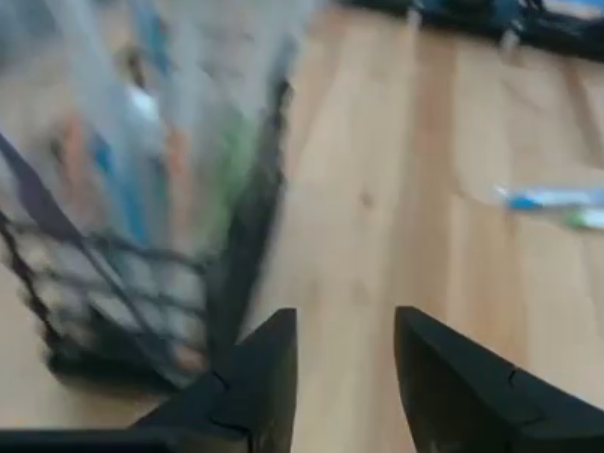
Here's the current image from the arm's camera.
Q1. depth from camera for the spot at (375, 426)
Don't use digits.
A1. two hundred sixteen millimetres

Q2. Has the spot at (420, 255) got more than 200 millimetres of space between it and the camera? True or false?
A2. true

Q3. Which is farther from the spot the photo was taken from, the spot at (433, 75) or the spot at (538, 353)?
A3. the spot at (433, 75)

Q4. Order the spot at (511, 288) and the spot at (393, 8) by distance to the camera: which is closest?
A4. the spot at (511, 288)

